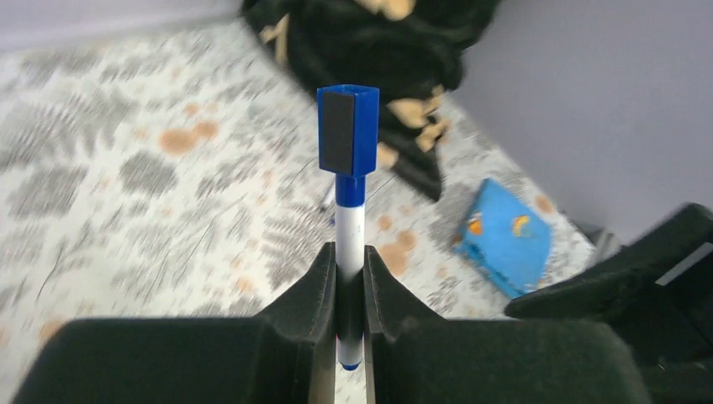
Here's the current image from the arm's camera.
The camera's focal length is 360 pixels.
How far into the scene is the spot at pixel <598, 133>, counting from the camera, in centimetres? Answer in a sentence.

I'd estimate 63.8 centimeters.

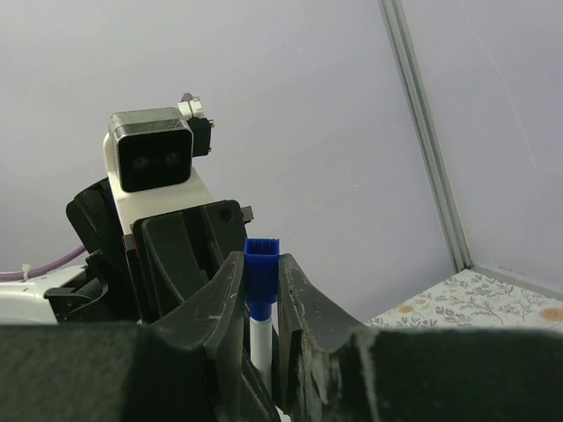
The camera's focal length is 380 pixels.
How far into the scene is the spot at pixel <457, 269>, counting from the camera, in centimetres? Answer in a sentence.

I'd estimate 93.9 centimeters.

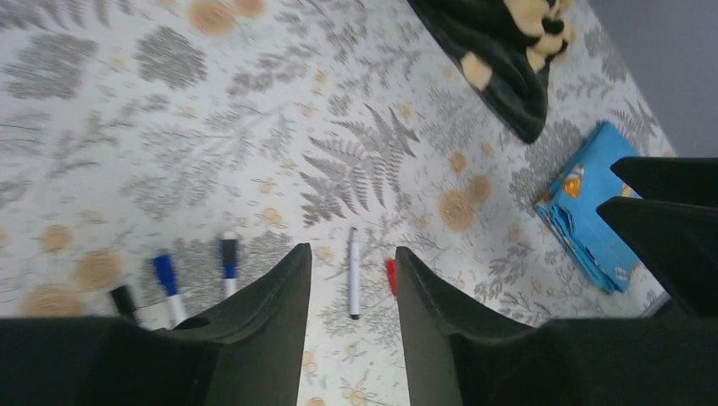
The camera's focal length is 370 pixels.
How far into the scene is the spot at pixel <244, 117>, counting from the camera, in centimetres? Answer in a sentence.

I'd estimate 34.2 centimeters.

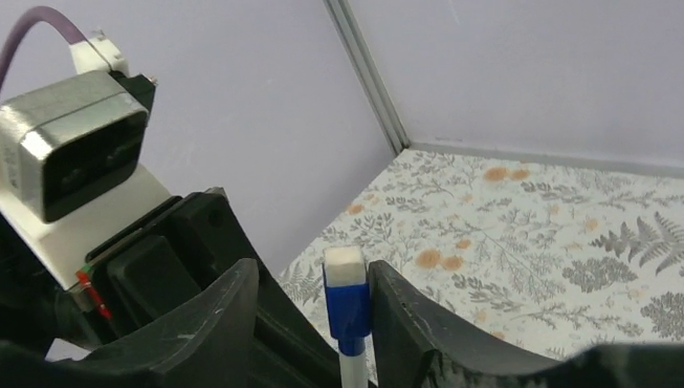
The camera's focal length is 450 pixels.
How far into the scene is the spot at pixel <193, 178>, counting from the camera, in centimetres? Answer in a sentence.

I'd estimate 74.1 centimeters.

